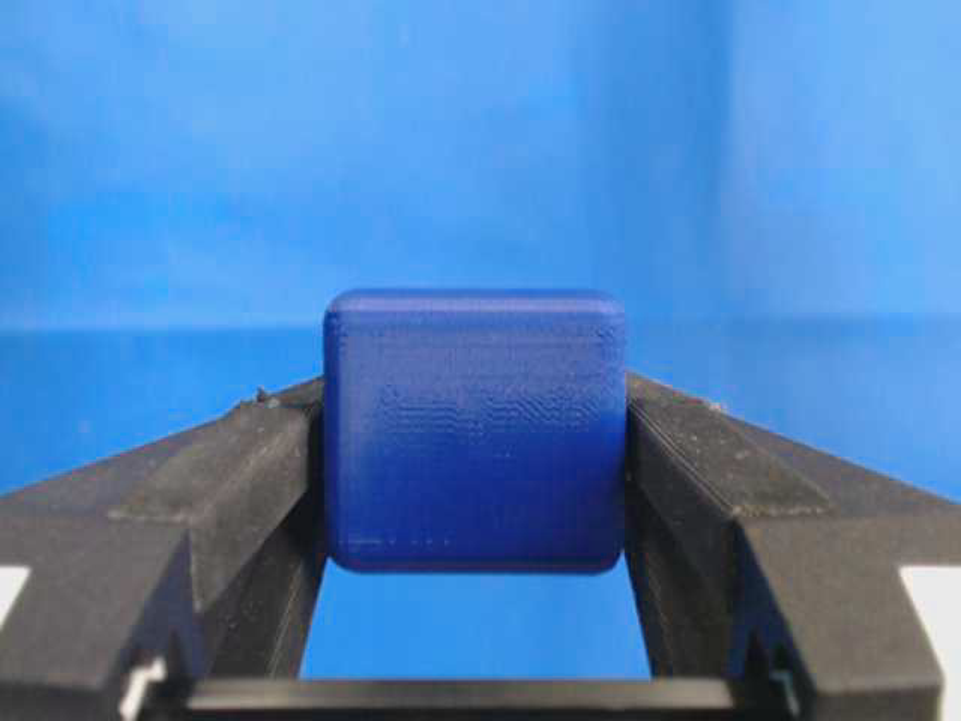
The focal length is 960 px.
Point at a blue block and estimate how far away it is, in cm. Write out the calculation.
Location: (476, 430)
Opposite edges: (326, 431), (625, 431)
Size in the image = 625 − 326 = 299 px
Physical size ≈ 4.2 cm
Distance = focal length × physical size / size in the image = 960 × 4.2 / 299 = 13.5 cm
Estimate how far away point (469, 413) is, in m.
0.134
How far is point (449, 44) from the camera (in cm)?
41.6
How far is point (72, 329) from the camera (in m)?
0.388
